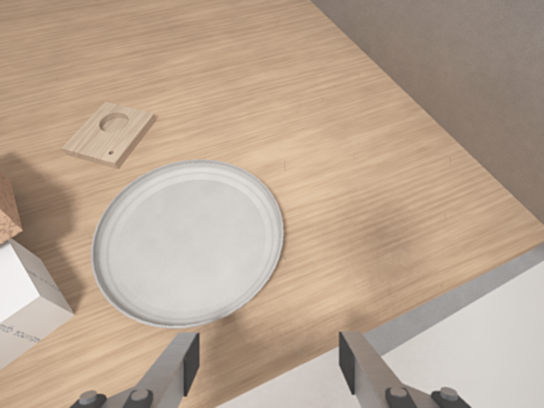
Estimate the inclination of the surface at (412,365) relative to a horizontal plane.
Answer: 0 deg
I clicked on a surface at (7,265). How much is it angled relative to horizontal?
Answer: 0 deg
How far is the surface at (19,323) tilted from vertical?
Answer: 0 deg
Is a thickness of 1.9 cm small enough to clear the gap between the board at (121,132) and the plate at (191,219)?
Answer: yes
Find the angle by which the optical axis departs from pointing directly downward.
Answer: 34 deg
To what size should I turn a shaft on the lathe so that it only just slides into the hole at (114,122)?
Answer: 2.6 cm
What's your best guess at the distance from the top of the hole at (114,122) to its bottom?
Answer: 0.6 cm
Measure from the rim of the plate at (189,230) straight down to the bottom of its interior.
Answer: 1.1 cm
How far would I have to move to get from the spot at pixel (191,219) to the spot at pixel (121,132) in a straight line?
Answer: 11.2 cm
